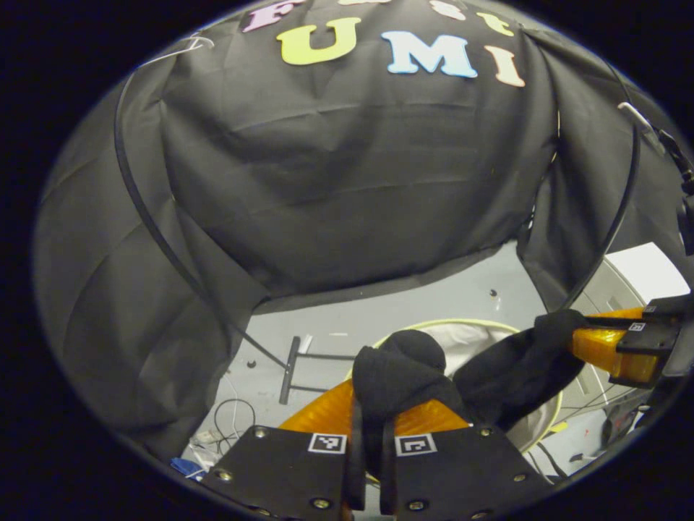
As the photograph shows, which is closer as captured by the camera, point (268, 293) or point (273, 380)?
point (273, 380)

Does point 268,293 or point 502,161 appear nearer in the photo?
point 502,161

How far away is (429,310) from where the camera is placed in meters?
0.993

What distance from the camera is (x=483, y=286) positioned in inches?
40.22

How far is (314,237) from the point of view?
97.3 centimetres

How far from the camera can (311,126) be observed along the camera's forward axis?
67.6 cm

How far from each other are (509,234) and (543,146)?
25.00 inches

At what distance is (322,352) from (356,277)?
0.454 metres

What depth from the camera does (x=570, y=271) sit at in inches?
30.18

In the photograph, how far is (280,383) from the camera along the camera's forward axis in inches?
32.97

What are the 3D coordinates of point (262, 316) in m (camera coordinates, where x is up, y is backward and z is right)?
(-0.334, -1.145, -0.459)

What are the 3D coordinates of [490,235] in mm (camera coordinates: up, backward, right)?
(160, -1090, 784)

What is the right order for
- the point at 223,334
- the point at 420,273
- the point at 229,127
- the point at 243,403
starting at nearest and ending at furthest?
the point at 229,127 < the point at 243,403 < the point at 223,334 < the point at 420,273

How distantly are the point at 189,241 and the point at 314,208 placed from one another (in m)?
0.562

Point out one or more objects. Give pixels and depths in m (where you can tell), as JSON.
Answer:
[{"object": "white laundry hamper", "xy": [469, 336]}, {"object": "grey floor", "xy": [418, 307], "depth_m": 1.015}, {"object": "black garment", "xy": [505, 365]}]

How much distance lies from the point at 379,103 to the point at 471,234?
838 mm

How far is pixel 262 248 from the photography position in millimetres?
983

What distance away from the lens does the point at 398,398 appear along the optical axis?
9.4 centimetres
